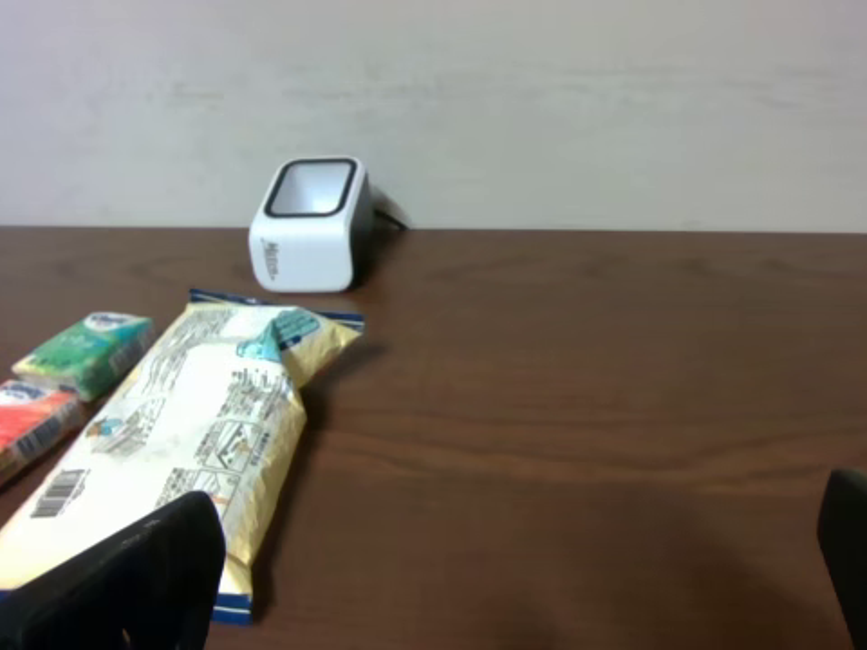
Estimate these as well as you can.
range to the green packet located at (89,354) (centimetres) ... 38.8
the green packet located at (89,354) horizontal side vs hand ... left
